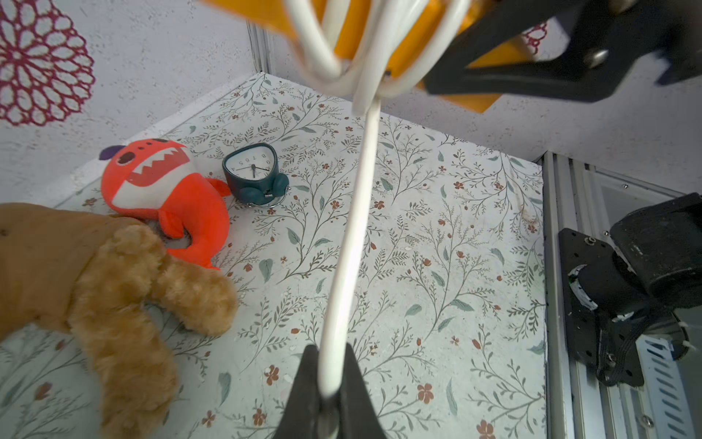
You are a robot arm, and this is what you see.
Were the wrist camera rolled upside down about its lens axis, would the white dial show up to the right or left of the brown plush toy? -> left
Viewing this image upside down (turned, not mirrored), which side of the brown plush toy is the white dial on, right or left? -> left
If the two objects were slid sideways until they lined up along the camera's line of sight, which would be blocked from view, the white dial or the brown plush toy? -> the white dial
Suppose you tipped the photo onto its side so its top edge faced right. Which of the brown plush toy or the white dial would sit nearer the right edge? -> the white dial
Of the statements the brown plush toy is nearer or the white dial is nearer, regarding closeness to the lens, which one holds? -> the brown plush toy is nearer
